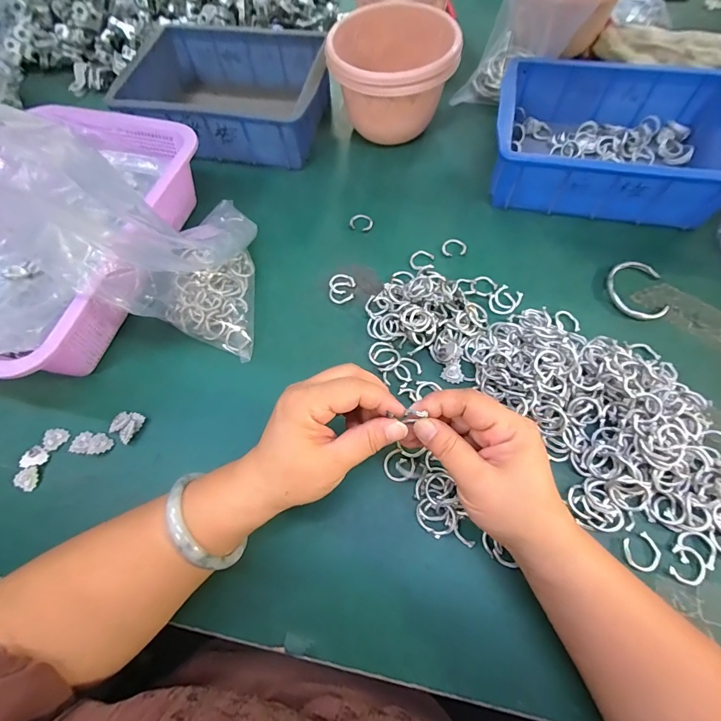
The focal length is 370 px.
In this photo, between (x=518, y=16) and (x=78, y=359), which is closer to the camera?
(x=78, y=359)

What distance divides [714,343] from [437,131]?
39.6 cm

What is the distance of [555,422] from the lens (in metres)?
0.312

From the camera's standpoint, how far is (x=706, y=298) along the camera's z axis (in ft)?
1.230

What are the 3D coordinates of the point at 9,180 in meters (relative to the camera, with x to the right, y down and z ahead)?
(-0.346, -0.177, 0.367)

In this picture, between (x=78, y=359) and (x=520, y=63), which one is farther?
(x=520, y=63)

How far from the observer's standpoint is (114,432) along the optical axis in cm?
33.0

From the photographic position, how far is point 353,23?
1.422 ft

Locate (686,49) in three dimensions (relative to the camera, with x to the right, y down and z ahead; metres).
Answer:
(0.449, -0.427, 0.512)

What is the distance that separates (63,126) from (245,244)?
0.764 ft

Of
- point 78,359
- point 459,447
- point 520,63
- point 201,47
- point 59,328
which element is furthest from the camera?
point 201,47

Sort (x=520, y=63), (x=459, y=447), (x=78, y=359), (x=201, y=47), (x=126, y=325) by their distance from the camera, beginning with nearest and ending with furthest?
(x=459, y=447)
(x=78, y=359)
(x=126, y=325)
(x=520, y=63)
(x=201, y=47)

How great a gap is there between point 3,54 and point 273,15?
410 millimetres

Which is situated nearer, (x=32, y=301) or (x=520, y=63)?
(x=32, y=301)

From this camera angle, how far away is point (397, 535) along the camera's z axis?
0.291 metres

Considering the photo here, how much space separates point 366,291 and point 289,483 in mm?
225

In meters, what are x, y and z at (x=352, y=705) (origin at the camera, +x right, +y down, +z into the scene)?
(-0.005, 0.222, 0.240)

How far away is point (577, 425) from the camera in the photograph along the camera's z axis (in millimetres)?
317

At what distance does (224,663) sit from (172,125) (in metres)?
0.507

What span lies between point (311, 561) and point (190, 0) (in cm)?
77.2

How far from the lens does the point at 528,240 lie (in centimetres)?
40.8

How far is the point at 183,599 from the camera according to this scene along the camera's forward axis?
0.259 meters

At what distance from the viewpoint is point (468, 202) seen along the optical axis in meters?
0.436
